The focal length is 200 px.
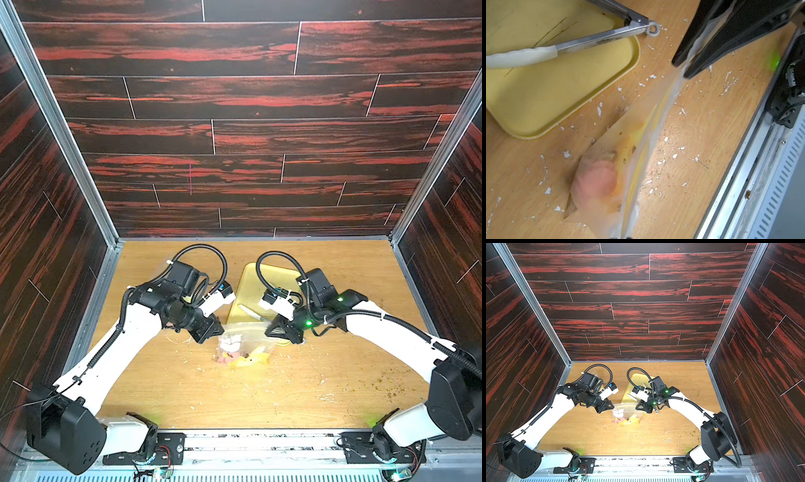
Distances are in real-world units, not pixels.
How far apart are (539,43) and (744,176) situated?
39.3cm

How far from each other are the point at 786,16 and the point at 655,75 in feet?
0.662

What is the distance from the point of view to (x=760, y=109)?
0.425m

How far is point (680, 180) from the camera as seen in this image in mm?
322

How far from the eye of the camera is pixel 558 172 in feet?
0.791

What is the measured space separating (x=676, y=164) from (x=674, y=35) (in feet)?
0.677

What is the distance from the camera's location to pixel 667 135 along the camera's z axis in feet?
1.070

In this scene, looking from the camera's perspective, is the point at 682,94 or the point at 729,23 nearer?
the point at 729,23

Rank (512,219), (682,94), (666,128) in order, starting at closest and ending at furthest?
(512,219), (666,128), (682,94)

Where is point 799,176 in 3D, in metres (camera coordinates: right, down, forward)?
(0.301, 0.108, 0.431)

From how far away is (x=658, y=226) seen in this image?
11.50 inches

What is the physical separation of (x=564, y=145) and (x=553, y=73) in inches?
3.68

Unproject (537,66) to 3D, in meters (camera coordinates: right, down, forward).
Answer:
(-0.146, -0.067, 0.251)

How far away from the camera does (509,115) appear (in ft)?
0.737

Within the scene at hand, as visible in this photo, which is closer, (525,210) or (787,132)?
(525,210)

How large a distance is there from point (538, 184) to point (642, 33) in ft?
0.878

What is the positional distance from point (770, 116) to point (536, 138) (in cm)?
43.2

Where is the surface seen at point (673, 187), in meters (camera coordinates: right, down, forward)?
(0.042, 0.103, 0.314)

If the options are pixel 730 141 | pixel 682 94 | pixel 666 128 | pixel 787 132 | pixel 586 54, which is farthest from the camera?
pixel 787 132

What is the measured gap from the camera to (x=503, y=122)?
0.723 feet

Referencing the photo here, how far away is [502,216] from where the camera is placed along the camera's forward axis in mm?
204

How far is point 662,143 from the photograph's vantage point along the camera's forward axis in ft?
1.047

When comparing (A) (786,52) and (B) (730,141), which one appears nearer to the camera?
(B) (730,141)
